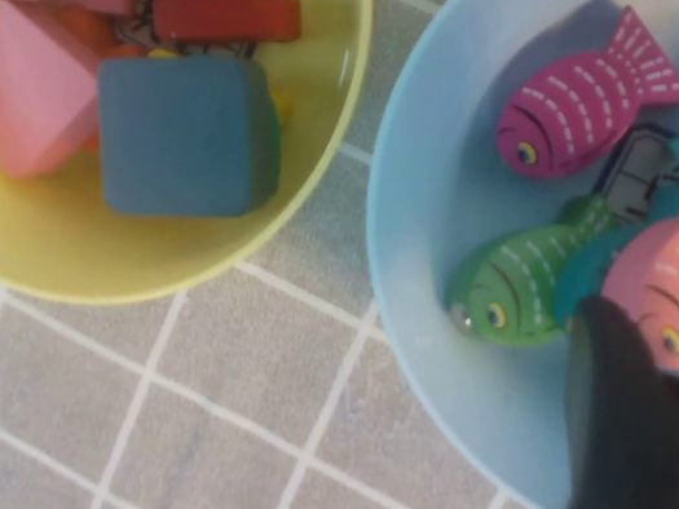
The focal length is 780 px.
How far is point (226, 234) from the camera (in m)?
0.17
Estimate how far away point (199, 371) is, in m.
0.21
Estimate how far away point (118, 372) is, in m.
0.22
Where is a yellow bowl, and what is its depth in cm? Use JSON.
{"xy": [67, 249], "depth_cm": 17.7}
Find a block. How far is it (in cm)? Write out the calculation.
Position in the image: (190, 137)
Edges: (102, 140), (280, 133)
Size in pixels = √((280 - 102)² + (140 - 133)²) = 178 px
True size ≈ 3.7 cm
Depth = focal length × true size / size in pixels = 780 × 3.7 / 178 = 16.2 cm
